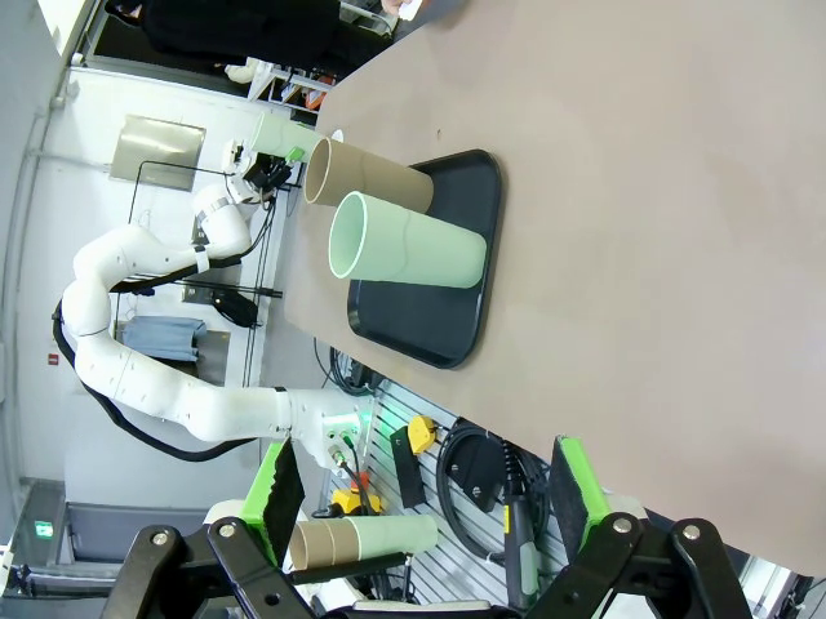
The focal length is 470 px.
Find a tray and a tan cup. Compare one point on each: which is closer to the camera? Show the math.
Tray: at (431, 323), depth ~ 59.3 cm
Tan cup: at (342, 168), depth ~ 53.2 cm
Comparison: 53.2 < 59.3
Answer: tan cup
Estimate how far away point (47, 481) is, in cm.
336.0
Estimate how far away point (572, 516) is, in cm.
11.1
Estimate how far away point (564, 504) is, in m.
0.117
